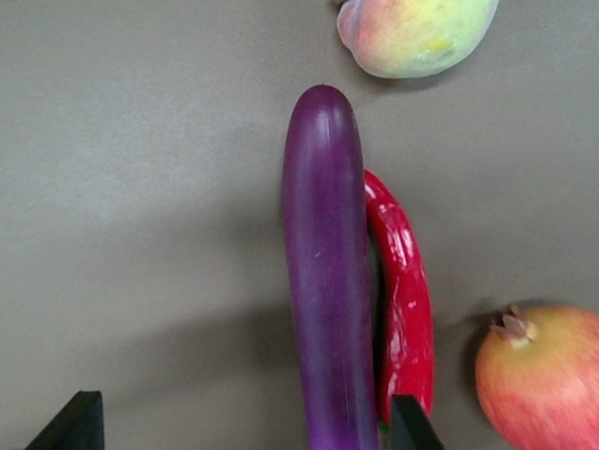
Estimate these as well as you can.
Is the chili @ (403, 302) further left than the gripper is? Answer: No
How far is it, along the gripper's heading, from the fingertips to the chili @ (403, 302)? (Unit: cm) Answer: Around 8.7cm
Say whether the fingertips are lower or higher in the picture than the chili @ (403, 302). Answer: Lower
